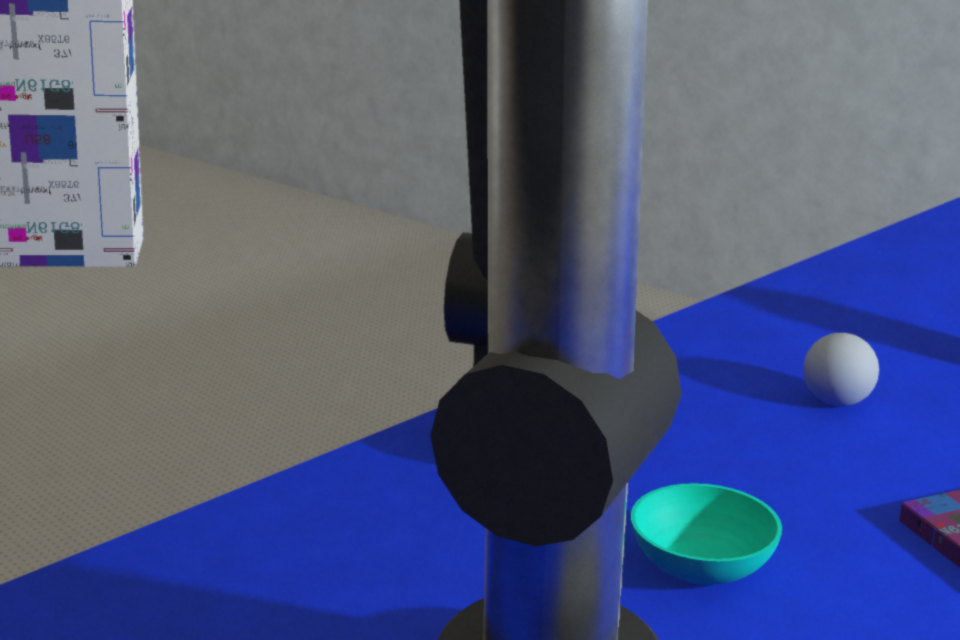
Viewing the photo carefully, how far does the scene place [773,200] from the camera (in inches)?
142.18

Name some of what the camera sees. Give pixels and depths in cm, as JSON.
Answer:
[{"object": "bowl", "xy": [705, 532], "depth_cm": 107.1}]

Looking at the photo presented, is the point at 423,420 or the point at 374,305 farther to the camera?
the point at 374,305

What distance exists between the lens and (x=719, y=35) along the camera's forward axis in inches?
140.38

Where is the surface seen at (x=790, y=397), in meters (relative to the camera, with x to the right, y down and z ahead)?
(0.278, 0.069, 1.301)

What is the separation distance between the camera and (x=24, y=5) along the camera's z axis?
923 millimetres

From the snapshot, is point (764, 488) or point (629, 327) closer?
point (629, 327)

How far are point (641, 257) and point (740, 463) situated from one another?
2.749m

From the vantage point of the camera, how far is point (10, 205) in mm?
973

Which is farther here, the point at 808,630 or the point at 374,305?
the point at 374,305

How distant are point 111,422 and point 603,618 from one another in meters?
2.441

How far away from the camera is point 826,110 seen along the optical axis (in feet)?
11.323

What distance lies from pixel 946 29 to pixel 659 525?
246.5 cm

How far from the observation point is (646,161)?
380.8 centimetres

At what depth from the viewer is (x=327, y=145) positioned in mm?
4518

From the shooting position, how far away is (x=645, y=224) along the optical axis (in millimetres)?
3870

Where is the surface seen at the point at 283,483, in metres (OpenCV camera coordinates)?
(-0.155, 0.129, 1.143)

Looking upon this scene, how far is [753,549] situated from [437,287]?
2869 millimetres
